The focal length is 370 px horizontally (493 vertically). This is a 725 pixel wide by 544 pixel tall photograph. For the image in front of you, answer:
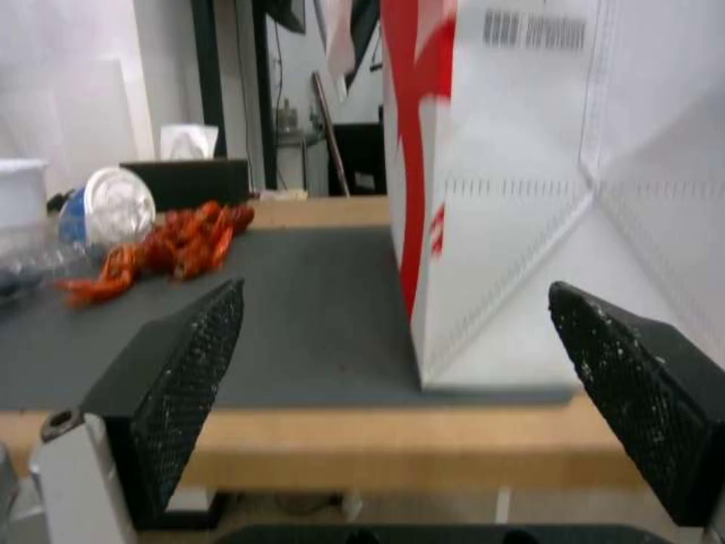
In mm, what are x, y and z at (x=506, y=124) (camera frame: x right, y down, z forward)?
(74, -59, 192)

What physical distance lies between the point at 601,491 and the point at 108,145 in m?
0.969

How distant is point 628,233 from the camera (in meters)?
0.207

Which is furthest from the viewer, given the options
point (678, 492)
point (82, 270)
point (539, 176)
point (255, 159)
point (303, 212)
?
point (255, 159)

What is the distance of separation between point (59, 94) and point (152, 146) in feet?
0.627

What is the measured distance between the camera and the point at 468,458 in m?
0.194

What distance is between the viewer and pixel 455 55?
0.601 feet

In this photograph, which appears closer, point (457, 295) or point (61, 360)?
point (457, 295)

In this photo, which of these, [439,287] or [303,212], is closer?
[439,287]

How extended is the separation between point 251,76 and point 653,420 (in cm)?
140.8

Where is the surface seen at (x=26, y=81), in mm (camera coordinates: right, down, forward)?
(-746, -319, 793)

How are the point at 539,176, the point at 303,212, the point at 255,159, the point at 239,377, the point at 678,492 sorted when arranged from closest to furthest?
the point at 678,492
the point at 539,176
the point at 239,377
the point at 303,212
the point at 255,159

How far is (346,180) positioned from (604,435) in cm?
265.4

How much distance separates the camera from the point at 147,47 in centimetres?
80.8

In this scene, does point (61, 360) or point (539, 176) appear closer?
point (539, 176)

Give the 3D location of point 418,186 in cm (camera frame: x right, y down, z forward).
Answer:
(3.3, -4.1, 22.8)

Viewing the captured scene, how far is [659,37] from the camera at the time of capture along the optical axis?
18.3 centimetres

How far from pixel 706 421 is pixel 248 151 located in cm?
136.4

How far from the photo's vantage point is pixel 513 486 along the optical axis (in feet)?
0.651

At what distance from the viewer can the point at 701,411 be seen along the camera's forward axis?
0.233ft

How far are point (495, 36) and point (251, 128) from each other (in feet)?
4.185

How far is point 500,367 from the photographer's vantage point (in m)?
0.226

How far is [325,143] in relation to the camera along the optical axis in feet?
8.607
